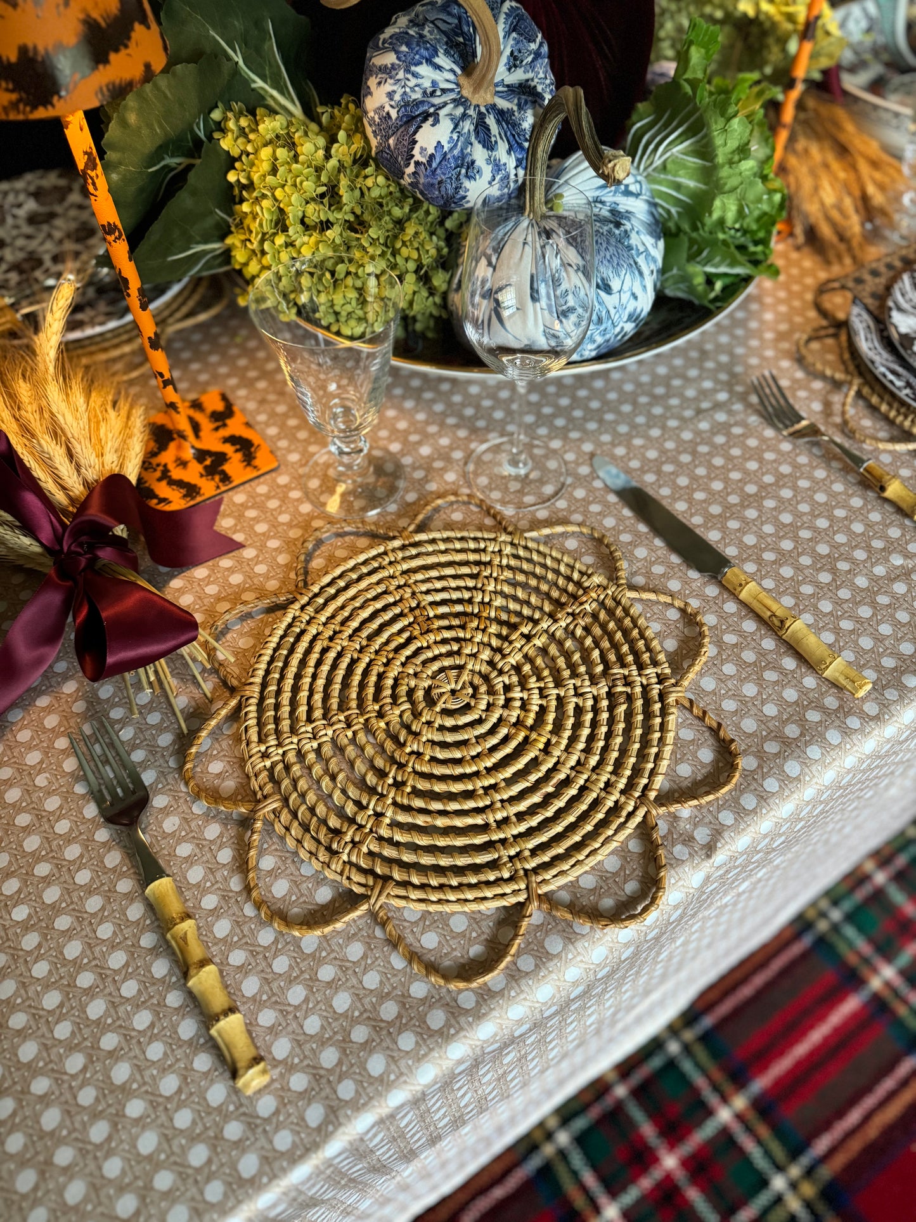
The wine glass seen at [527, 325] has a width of 8.0 cm.
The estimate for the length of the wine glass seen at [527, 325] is 21.2 cm.
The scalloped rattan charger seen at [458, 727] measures 29.7 cm across.
